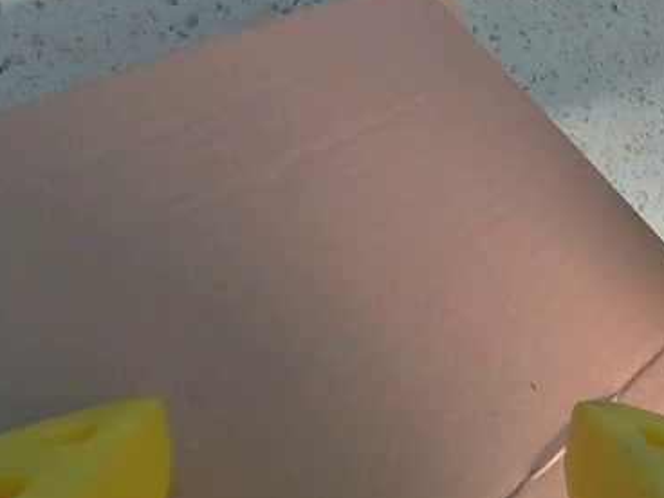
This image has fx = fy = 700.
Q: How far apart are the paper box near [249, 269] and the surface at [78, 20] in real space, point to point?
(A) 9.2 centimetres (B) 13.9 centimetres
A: A
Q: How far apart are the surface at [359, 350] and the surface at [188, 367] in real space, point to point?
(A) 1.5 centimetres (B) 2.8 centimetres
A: B
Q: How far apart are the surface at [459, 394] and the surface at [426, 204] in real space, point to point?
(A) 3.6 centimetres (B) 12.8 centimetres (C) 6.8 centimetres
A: A
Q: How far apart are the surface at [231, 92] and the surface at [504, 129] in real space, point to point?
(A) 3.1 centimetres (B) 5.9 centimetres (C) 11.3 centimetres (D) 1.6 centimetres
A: B
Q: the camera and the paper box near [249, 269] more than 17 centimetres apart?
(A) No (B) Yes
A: A
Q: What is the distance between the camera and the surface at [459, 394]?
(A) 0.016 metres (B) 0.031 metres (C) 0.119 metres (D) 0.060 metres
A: C
